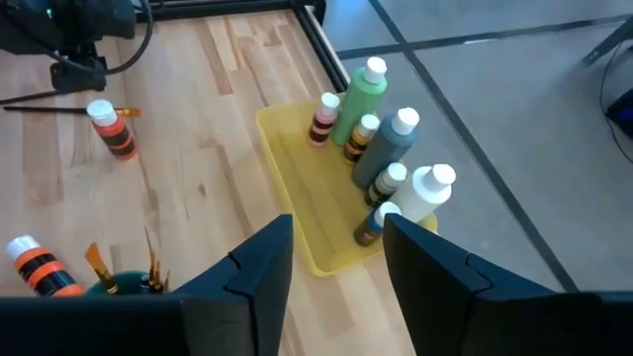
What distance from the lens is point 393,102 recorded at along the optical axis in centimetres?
179.9

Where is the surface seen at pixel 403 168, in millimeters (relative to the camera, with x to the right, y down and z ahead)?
(117, -8, 428)

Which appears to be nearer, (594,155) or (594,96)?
(594,155)

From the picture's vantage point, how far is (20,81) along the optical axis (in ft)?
1.611

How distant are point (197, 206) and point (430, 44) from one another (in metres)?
2.107

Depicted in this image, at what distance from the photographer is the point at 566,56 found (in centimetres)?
235.4

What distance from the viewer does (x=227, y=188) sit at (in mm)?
475

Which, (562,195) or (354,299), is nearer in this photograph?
(354,299)

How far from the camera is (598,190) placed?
1782mm

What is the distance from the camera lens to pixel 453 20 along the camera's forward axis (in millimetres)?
2305

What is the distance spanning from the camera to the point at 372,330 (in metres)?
0.419

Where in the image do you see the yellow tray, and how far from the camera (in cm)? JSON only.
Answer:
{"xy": [296, 188], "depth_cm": 49.6}

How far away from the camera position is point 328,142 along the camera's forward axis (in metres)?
0.548

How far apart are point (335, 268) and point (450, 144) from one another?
4.891 feet

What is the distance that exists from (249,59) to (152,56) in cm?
16.8

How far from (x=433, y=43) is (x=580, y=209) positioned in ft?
4.273

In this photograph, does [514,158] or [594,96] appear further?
[594,96]

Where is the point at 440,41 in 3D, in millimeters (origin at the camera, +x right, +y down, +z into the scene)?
(845, -896, 2156)
